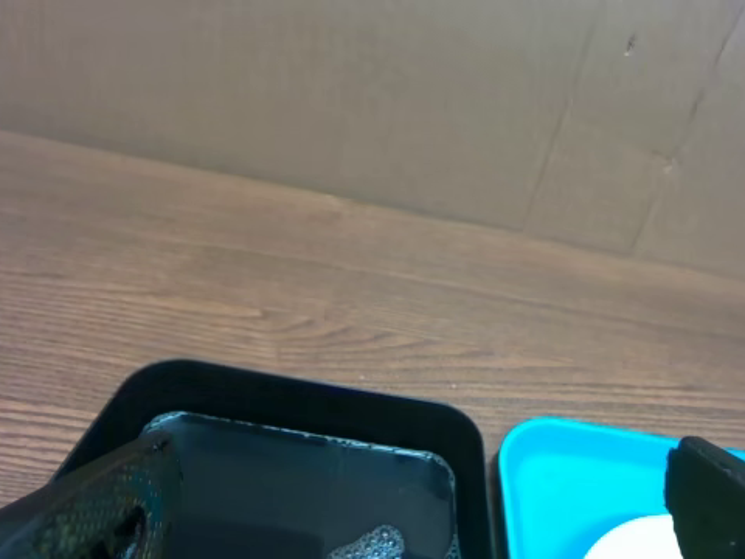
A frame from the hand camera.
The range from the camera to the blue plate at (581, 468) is 0.32 metres.
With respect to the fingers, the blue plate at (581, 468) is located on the right.
